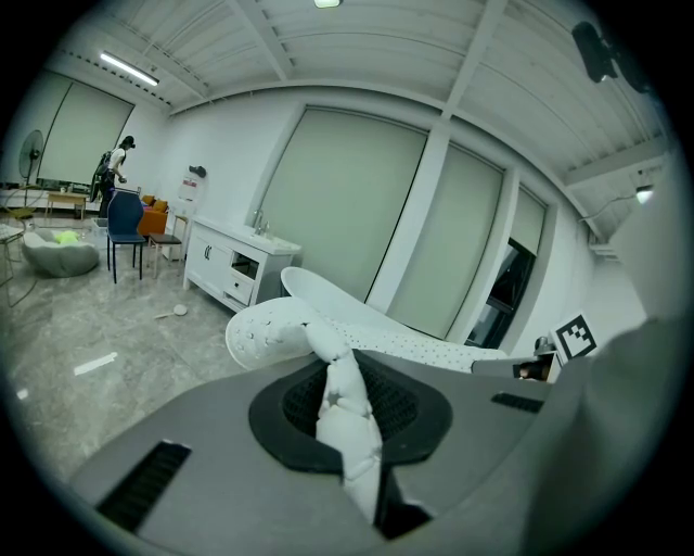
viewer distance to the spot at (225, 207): 164 centimeters.
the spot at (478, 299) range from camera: 134 centimeters.
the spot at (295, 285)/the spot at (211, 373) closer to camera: The spot at (211, 373).
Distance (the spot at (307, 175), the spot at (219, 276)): 134 centimeters.
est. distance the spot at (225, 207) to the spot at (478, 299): 298 centimeters.
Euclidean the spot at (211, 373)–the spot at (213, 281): 81 centimeters.
